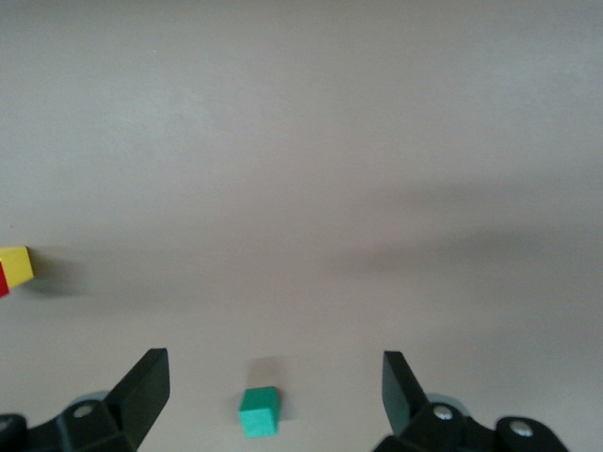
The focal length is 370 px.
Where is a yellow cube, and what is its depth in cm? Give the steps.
Pixel: (15, 263)
Edges: (12, 248), (20, 283)
Apparent span = sqrt((20 - 12)^2 + (283 - 248)^2) = 36 px
Real span: about 5.3 cm
Distance from the camera = focal length * real span / apparent span = 370 * 5.3 / 36 = 54.5 cm
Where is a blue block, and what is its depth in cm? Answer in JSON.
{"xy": [260, 407], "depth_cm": 53.2}
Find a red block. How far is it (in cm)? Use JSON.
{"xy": [5, 291], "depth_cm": 49.3}
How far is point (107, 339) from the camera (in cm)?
57.1
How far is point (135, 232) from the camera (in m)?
0.53
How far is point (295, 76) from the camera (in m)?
0.46
